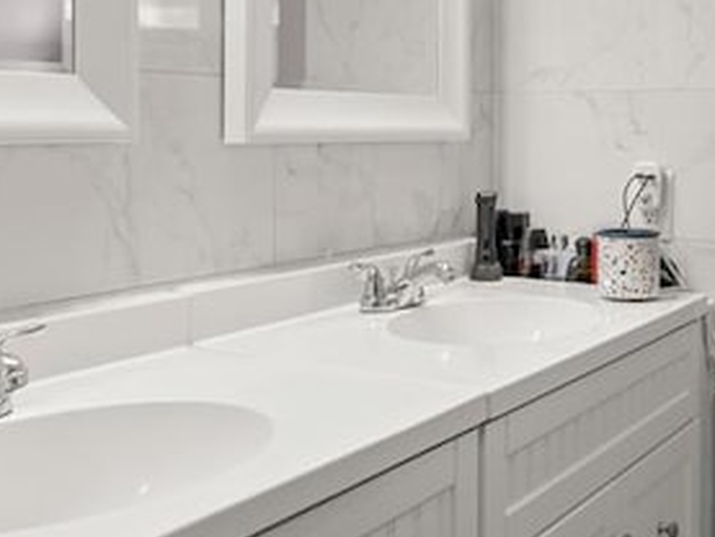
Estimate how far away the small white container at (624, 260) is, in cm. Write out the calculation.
Endpoints: (628, 227), (628, 302)
Actual span ≈ 13.2 cm
Span in the image = 302 − 227 = 75 px
Focal length ≈ 1110 px
Depth = focal length × actual span / span in the image = 1110 × 13.2 / 75 = 195.4 cm
